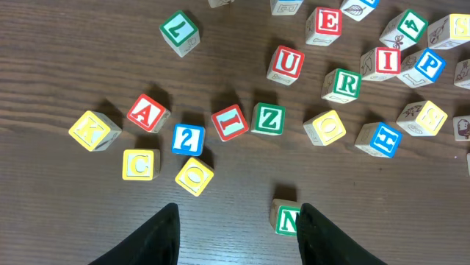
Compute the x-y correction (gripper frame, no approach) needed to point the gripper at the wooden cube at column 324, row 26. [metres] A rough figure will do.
Go 0.10 meters right and 0.06 meters up.
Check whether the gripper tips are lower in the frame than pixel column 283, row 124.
Yes.
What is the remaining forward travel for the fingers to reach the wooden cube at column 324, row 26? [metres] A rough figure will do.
Still 0.21 meters.
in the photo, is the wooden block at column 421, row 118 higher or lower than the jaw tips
The wooden block at column 421, row 118 is higher in the photo.
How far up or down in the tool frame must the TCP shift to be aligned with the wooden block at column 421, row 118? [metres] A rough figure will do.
It's 0.03 meters down in the gripper's frame.
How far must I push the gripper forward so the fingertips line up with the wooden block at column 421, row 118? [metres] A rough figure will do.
0.17 meters forward.
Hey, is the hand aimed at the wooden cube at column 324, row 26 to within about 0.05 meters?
no
